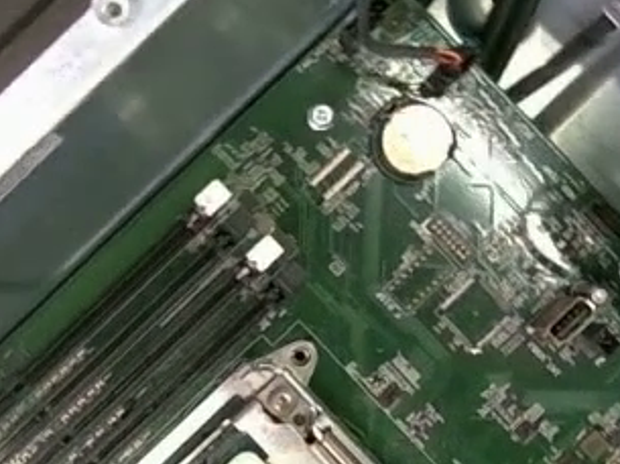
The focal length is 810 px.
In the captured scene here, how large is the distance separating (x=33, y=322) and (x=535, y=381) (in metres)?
0.146

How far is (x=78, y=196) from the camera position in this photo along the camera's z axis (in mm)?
169

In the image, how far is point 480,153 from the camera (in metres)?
0.244

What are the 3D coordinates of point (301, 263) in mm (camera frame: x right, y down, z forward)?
(-3, 9, 236)

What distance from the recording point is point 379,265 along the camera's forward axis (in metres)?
0.239

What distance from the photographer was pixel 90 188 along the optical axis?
17.4cm

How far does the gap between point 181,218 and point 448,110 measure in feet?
0.274

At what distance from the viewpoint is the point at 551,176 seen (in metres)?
0.246

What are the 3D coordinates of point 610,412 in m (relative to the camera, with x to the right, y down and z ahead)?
(0.087, 0.053, 0.243)

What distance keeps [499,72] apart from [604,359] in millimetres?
91

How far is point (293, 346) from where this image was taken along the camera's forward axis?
0.764 ft

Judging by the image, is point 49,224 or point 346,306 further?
point 346,306

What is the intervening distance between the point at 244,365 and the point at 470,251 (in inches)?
2.89

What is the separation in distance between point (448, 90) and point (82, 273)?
0.119 meters

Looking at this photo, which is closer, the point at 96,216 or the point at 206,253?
the point at 96,216

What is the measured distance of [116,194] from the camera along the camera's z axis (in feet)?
0.656

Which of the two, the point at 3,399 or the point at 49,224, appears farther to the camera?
the point at 3,399

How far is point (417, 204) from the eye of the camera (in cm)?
24.1

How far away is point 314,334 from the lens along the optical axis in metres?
0.235

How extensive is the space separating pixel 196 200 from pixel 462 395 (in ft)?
0.314

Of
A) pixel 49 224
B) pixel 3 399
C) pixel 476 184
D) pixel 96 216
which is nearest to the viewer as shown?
pixel 49 224

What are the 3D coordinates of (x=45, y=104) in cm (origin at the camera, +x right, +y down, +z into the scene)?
(-2.8, -1.4, 8.4)

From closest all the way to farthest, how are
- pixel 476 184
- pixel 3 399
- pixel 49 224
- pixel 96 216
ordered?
pixel 49 224
pixel 96 216
pixel 3 399
pixel 476 184
